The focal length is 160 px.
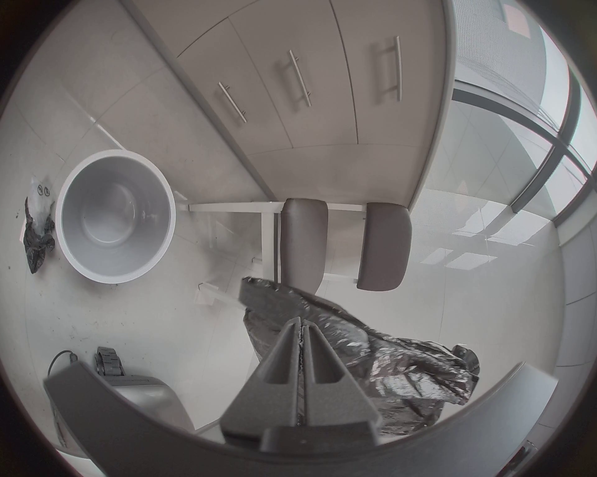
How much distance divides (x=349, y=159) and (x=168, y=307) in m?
0.85

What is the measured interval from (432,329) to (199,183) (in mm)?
1483

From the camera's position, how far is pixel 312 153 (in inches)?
20.70

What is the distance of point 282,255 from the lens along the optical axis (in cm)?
37.3

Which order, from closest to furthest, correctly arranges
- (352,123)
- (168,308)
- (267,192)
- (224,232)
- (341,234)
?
1. (352,123)
2. (168,308)
3. (224,232)
4. (267,192)
5. (341,234)

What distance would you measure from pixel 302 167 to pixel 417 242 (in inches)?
37.90

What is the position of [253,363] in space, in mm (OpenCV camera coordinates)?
(-327, 924, 980)

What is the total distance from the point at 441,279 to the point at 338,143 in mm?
1087

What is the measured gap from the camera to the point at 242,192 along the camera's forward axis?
790 mm

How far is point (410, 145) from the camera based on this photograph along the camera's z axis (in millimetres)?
367

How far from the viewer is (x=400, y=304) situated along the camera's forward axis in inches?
34.35

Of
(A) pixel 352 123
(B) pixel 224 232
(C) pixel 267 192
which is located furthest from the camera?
(C) pixel 267 192

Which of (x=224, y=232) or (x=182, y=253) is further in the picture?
(x=224, y=232)

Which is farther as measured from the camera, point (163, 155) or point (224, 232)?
point (224, 232)

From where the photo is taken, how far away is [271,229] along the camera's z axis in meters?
0.40

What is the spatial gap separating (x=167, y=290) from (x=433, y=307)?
55.66 inches

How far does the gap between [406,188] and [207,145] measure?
2.631 ft

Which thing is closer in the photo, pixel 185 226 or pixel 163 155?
pixel 163 155

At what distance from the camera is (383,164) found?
46.9 cm

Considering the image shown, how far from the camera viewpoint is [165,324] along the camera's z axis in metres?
0.46

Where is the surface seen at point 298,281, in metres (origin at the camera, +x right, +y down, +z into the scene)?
(0.003, 0.113, 0.415)

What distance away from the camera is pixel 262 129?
0.48m

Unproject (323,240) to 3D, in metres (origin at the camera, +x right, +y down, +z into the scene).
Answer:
(0.099, 0.005, 0.614)
